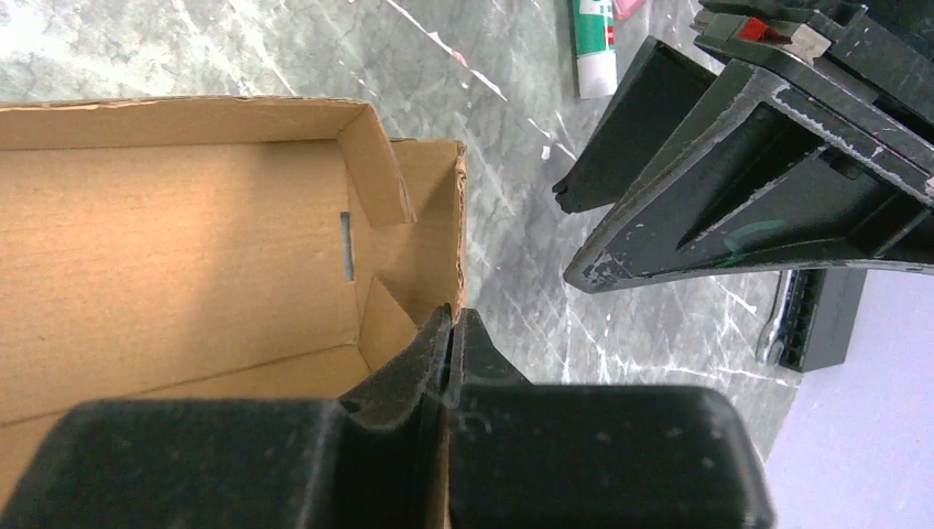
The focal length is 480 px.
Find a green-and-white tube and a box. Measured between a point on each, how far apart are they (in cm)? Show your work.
Green-and-white tube: at (595, 76), depth: about 25.0 cm
Box: at (231, 231), depth: about 17.6 cm
Difference across the image: about 17.5 cm
Depth difference = 25.0 - 17.6 = 7.4 cm
Distance = sqrt(difference across the image^2 + depth difference^2) = sqrt(17.5^2 + 7.4^2) = 19.0 cm
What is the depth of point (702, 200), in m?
0.14
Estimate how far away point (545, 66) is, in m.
0.25
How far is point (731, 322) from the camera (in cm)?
40.8
